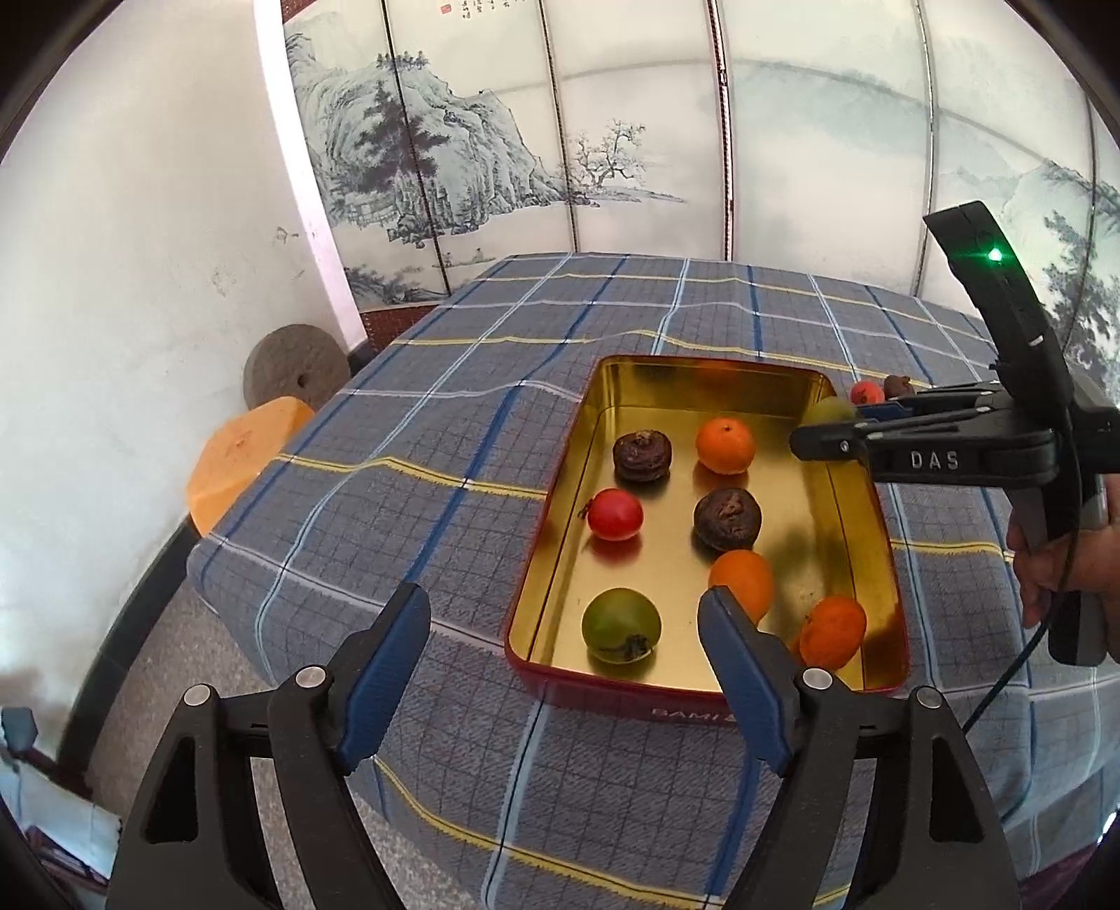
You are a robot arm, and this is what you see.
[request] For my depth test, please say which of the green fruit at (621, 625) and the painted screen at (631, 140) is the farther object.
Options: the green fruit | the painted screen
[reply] the painted screen
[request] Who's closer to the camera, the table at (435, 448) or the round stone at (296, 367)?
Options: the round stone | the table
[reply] the table
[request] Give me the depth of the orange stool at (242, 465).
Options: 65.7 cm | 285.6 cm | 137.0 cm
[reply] 65.7 cm
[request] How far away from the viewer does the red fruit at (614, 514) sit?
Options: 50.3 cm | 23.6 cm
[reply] 23.6 cm
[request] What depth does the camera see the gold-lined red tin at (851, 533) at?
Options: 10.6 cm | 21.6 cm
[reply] 21.6 cm
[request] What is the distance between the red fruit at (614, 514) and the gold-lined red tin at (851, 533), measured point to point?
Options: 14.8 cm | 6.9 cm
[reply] 14.8 cm
